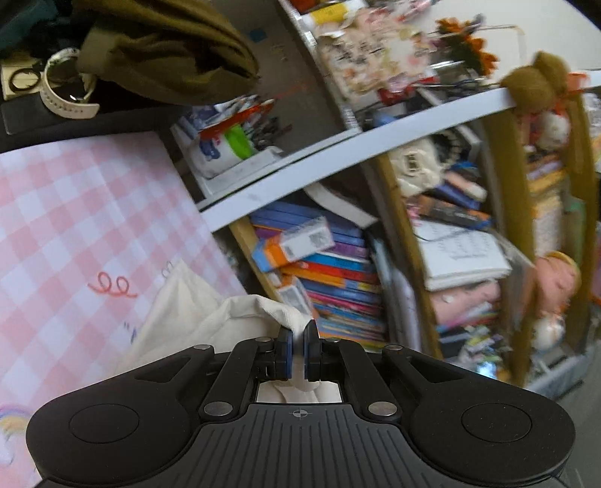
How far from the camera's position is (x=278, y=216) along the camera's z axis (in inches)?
21.33

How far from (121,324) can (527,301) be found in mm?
776

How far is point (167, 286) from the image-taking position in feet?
1.012

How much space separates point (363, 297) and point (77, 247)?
548mm

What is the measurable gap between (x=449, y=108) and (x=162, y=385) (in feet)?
1.603

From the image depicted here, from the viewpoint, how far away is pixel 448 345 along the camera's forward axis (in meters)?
0.575

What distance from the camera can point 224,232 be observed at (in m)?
0.514

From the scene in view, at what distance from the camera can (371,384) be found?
0.071 meters

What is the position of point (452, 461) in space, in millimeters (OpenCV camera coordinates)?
(30, 40, 39)

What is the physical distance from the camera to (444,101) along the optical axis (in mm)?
405

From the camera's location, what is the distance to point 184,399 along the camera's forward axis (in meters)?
0.065

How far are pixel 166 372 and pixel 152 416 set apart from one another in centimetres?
2.4

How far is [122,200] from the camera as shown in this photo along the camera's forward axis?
0.911ft

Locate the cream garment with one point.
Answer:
[210,319]

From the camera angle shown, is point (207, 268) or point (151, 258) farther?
point (207, 268)

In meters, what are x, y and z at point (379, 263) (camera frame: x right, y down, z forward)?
(0.156, 0.008, 0.548)

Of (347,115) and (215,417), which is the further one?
(347,115)

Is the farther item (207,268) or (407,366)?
(207,268)
